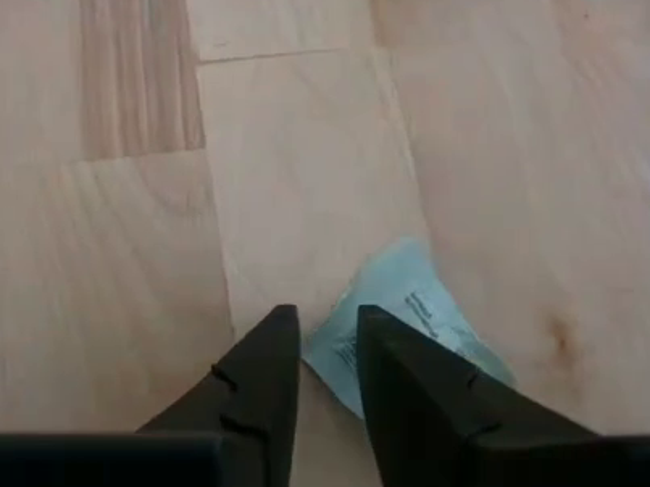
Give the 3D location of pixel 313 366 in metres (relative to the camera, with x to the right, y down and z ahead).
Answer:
(-0.002, 0.021, 0.091)

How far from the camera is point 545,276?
102mm

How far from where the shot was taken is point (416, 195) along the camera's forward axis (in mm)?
99

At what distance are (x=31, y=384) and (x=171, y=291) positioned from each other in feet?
0.086

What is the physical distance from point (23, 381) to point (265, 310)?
0.040 metres

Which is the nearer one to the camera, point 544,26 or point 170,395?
point 170,395

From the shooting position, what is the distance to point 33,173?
0.270ft

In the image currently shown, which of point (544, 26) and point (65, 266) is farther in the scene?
point (544, 26)

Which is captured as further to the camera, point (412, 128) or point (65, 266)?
point (412, 128)

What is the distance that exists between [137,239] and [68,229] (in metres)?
0.011

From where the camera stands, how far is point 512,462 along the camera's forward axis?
0.051 metres

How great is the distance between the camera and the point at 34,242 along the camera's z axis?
0.264 ft

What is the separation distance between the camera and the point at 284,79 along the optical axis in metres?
0.100

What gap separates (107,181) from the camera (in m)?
0.084

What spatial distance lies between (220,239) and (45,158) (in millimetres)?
33

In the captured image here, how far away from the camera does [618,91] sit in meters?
0.116

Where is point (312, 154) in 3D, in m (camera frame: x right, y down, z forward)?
(-0.003, -0.017, 0.099)

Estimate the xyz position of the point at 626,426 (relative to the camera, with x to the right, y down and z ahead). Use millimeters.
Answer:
(56, 34, 104)

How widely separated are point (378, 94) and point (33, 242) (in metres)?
0.069

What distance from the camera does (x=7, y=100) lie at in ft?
0.288
